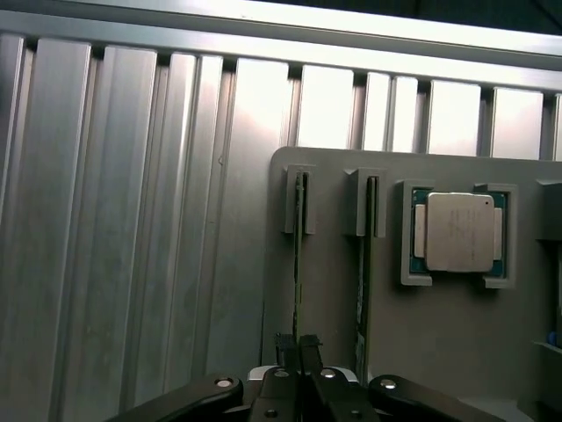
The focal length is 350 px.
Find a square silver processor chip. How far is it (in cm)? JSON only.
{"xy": [459, 229], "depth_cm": 18.5}
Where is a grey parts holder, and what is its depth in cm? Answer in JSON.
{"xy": [459, 336], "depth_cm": 19.6}
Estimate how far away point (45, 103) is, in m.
0.20
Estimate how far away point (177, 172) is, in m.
0.20
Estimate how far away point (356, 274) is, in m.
0.20
